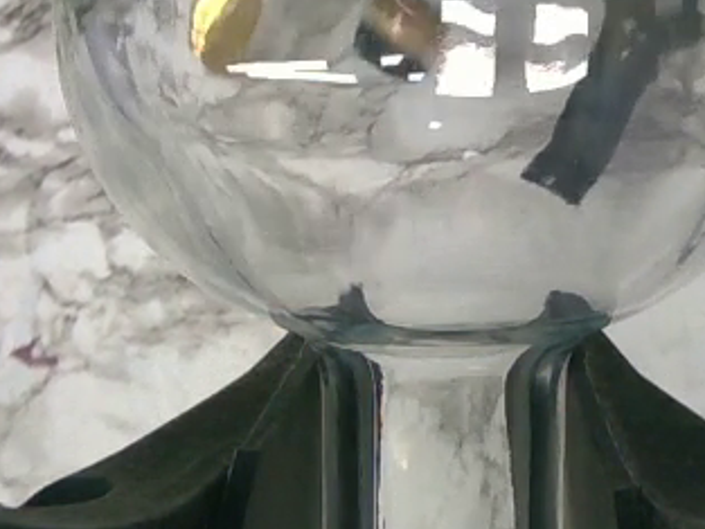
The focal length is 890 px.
Query: Taking depth into account, what's the distance between the surface at x=68, y=145 and the surface at x=591, y=406? Reply in plain English.
Result: The estimated distance from the surface at x=591, y=406 to the surface at x=68, y=145 is 39.6cm.
Query: Judge whether the surface at x=591, y=406 lies more than 4cm away from the camera. (Y/N)
Result: Y
Query: If you measured from the camera, would the surface at x=212, y=426 or the surface at x=68, y=145 be closer? Reply in plain English.
Result: Checking the surface at x=212, y=426 against the surface at x=68, y=145, the one with less depth is the surface at x=212, y=426.
